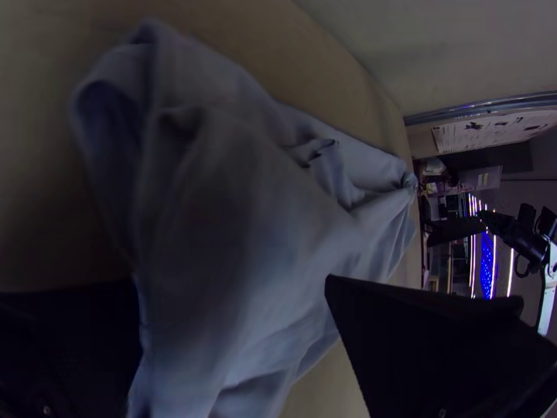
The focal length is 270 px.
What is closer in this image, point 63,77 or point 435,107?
point 63,77

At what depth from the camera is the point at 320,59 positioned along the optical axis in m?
0.288

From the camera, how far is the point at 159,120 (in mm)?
88

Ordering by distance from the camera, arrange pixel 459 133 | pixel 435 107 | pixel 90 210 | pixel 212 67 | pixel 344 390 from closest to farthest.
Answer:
pixel 90 210 < pixel 212 67 < pixel 344 390 < pixel 435 107 < pixel 459 133

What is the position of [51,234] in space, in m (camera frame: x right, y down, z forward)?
(-0.082, 0.009, 0.072)

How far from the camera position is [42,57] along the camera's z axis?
65 millimetres

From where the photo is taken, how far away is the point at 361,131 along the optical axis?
37.0 centimetres

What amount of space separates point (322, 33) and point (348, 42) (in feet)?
0.351

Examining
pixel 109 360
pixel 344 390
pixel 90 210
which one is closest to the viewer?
pixel 109 360

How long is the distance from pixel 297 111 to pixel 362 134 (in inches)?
7.97

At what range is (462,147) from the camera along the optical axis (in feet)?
5.303

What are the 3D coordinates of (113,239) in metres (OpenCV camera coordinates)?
(-0.066, 0.012, 0.092)

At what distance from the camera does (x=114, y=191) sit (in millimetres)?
89

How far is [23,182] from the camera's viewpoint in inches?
2.49

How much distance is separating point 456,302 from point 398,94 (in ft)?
2.474

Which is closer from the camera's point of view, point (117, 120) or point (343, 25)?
point (117, 120)

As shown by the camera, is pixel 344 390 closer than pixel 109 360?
No

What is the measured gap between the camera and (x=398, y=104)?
0.742 meters

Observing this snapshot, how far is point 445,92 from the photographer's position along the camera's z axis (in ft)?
2.084

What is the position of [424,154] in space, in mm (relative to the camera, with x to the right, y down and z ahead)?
(1177, -432, 1884)

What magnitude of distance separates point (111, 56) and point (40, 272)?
0.296ft

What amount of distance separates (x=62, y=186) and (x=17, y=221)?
0.92 inches

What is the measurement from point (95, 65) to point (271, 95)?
0.433ft
